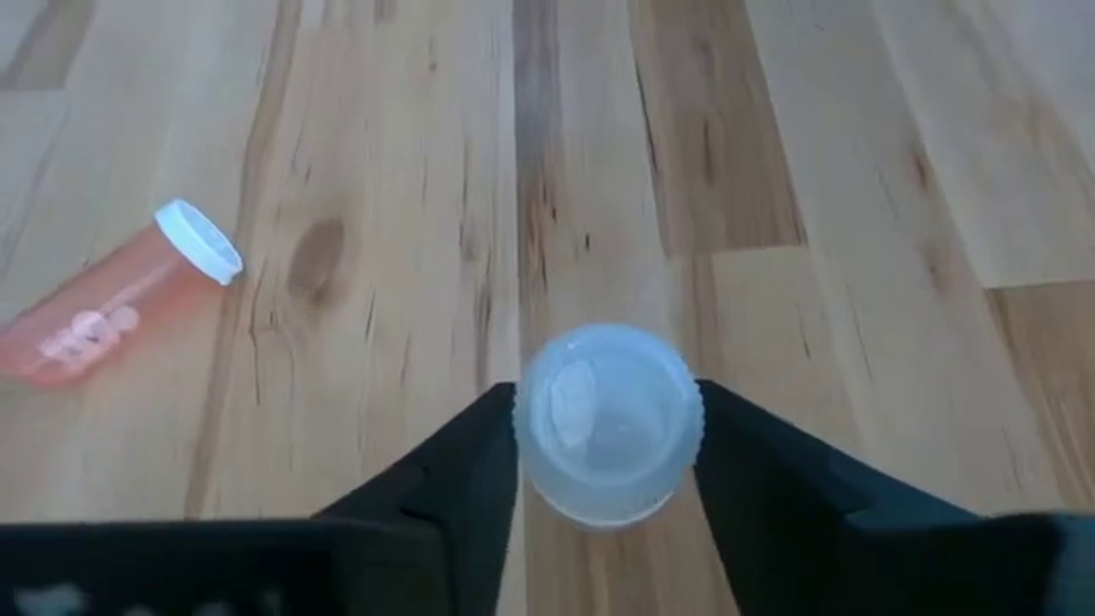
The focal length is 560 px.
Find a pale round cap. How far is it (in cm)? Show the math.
Location: (609, 425)
Opposite edges: (609, 324), (609, 527)
Size in pixels = 527 - 324 = 203 px
Physical size: about 3.4 cm
Distance from the camera = focal length * physical size / size in pixels = 560 * 3.4 / 203 = 9.4 cm
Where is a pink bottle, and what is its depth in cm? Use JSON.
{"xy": [118, 317], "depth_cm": 16.4}
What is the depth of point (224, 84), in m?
0.215
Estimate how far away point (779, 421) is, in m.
0.086
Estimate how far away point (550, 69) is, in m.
0.205
